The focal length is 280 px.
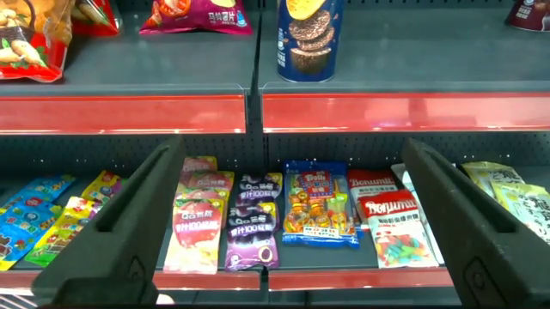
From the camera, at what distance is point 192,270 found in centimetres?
55.9

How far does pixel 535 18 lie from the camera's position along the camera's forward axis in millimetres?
412

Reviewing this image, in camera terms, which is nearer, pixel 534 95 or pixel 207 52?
pixel 534 95

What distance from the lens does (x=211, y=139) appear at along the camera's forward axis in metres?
0.693

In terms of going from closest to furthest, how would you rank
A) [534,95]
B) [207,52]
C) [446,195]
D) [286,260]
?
1. [446,195]
2. [534,95]
3. [207,52]
4. [286,260]

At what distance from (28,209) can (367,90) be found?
0.834 meters

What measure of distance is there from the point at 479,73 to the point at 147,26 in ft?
1.438

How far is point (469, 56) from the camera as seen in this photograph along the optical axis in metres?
0.336

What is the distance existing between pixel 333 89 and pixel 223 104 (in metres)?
0.110

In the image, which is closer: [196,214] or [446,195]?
[446,195]

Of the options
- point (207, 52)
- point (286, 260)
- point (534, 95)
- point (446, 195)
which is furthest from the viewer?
point (286, 260)

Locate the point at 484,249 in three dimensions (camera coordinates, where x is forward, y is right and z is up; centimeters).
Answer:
(7.7, 5.7, -2.4)

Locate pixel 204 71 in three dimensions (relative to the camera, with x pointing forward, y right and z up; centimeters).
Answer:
(31.5, -8.0, 10.0)

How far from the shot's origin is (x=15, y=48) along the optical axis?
11.71 inches

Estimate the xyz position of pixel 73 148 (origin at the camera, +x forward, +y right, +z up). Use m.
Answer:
(0.702, -0.512, 0.032)

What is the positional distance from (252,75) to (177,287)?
0.473m

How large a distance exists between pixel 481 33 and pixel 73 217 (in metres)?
0.878

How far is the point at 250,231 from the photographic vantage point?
60.9 centimetres

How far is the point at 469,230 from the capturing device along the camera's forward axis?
8.2cm

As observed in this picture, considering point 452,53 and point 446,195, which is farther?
point 452,53

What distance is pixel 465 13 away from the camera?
0.479 m

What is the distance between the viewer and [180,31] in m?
0.415

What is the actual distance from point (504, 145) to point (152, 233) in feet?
3.052
